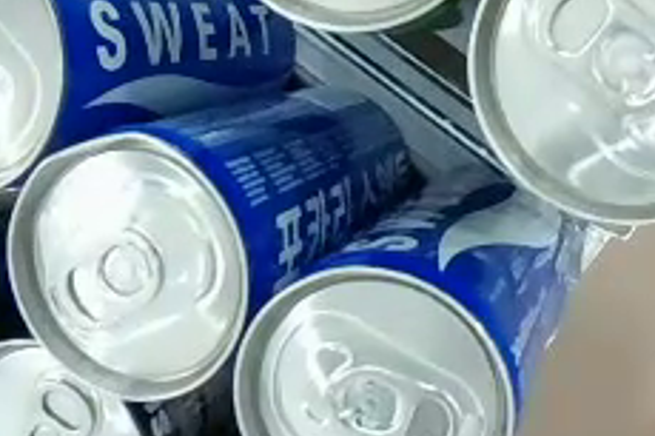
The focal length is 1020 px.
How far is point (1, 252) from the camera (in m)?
0.240
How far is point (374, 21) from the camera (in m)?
0.167
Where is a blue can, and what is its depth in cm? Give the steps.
Position in the image: (383, 374)
Endpoints: (279, 297), (525, 394)
Size in pixels = √((525 - 279)² + (394 - 297)²) = 264 px
Real size ≈ 4.7 cm
Distance from the camera = focal length × real size / size in pixels = 1020 × 4.7 / 264 = 18.2 cm
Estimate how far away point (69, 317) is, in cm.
19.5
